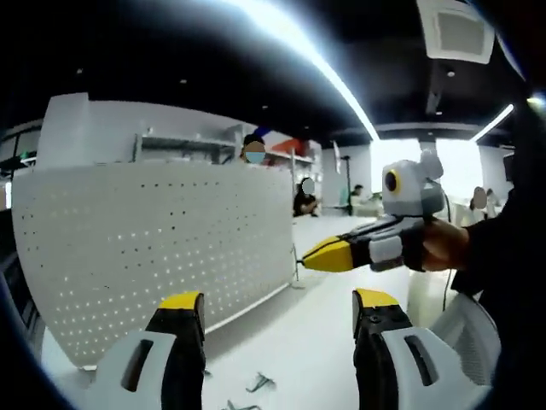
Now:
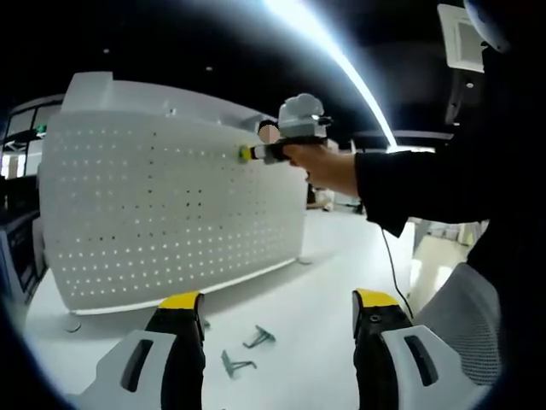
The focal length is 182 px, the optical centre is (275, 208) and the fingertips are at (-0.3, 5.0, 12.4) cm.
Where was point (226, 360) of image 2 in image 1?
[232, 408]
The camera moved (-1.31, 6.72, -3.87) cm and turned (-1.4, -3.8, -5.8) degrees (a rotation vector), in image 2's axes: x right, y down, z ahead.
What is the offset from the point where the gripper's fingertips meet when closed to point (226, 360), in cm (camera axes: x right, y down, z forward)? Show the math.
Match in image 1: (232, 408)
Lens distortion: too large to triangulate
Depth ≈ 17.7 cm
Right of the camera ≈ -6.7 cm
Down from the camera ≈ 20.8 cm
From the fingertips = (right, down, depth) − fingertips = (-6.7, 20.8, 17.7) − (-0.3, 5.0, 12.4) = (-6.4, 15.8, 5.3) cm
If I closed now, would that point be between the fingertips? no
